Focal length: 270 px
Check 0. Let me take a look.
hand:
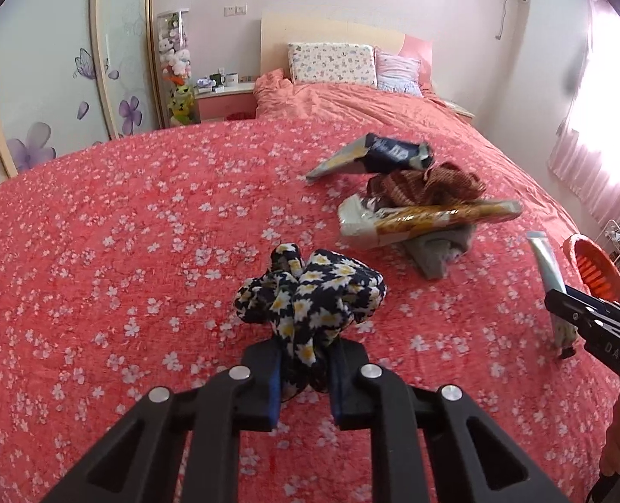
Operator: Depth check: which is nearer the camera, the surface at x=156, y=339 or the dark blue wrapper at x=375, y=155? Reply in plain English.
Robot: The surface at x=156, y=339 is in front.
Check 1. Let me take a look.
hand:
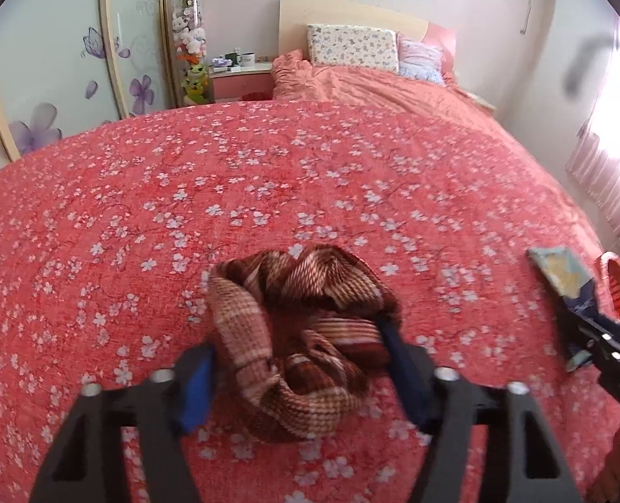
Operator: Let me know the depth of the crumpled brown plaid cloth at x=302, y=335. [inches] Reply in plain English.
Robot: About 3.8 in from the camera.
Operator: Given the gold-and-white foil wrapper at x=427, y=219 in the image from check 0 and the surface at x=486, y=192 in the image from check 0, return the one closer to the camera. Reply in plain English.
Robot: The gold-and-white foil wrapper at x=427, y=219 in the image from check 0 is closest.
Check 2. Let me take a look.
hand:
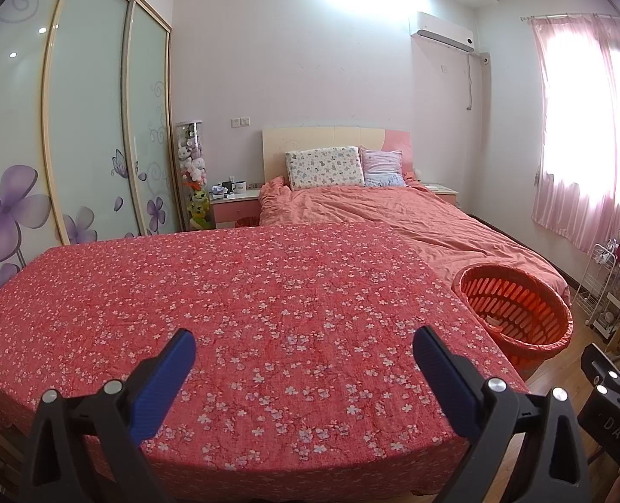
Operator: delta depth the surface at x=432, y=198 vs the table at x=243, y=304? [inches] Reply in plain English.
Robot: About 61.3 in further away.
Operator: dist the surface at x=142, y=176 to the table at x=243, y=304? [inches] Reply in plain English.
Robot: Looks like 66.8 in.
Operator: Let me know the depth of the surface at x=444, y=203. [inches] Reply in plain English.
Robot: 71.3 in, roughly.
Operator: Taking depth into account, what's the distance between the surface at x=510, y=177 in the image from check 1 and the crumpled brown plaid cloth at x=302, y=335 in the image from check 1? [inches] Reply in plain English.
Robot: I'd say 13.0 in.
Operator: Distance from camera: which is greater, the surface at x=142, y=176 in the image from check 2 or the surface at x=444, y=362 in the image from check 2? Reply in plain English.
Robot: the surface at x=142, y=176 in the image from check 2
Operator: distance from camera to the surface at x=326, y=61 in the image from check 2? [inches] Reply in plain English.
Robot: Somewhere near 77.0 in.
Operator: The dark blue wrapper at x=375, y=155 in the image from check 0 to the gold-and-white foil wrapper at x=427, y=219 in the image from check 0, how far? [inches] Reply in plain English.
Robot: The distance is about 3.0 in.
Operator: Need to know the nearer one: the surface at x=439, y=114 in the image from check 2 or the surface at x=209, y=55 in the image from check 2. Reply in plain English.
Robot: The surface at x=209, y=55 in the image from check 2, it seems.
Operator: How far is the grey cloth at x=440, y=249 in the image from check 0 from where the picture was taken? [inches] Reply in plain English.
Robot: Depth: 6.7 in.
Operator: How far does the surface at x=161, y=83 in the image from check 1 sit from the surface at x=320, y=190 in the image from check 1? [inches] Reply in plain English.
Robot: I get 78.4 in.
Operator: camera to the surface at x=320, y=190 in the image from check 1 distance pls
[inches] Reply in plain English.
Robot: Approximately 7.5 in.
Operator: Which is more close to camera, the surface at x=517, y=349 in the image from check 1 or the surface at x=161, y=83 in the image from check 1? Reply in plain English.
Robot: The surface at x=517, y=349 in the image from check 1 is nearer the lens.
